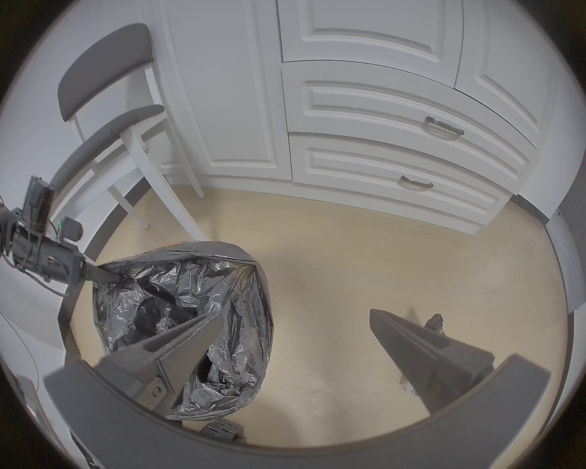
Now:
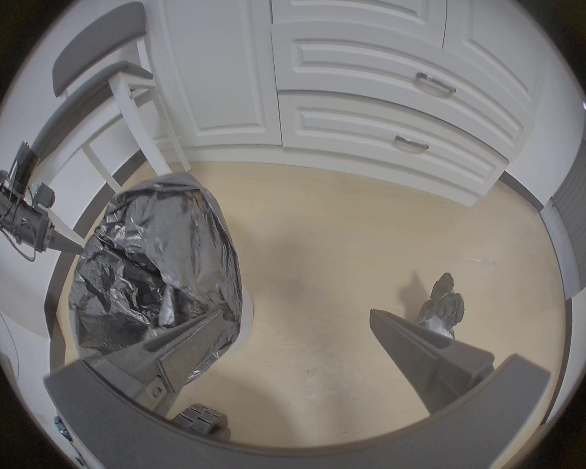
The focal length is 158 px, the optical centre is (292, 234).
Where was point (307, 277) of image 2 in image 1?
[314, 312]
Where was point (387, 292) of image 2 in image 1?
hidden
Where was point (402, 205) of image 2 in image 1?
[404, 239]
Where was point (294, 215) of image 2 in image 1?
[304, 252]
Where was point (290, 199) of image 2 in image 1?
[300, 235]
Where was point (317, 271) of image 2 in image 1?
[323, 307]
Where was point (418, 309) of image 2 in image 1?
hidden
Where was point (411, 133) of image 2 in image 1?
[416, 173]
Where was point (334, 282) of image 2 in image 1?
[338, 317]
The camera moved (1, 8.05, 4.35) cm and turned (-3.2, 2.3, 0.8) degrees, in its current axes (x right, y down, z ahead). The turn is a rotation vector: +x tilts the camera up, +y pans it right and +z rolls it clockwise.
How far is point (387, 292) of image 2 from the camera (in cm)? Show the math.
In image 1: hidden, so can't triangulate
Estimated depth ≈ 30.9 cm
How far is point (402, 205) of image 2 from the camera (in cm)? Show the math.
In image 1: (404, 239)
Lens distortion: too large to triangulate
Estimated depth ≈ 44.4 cm
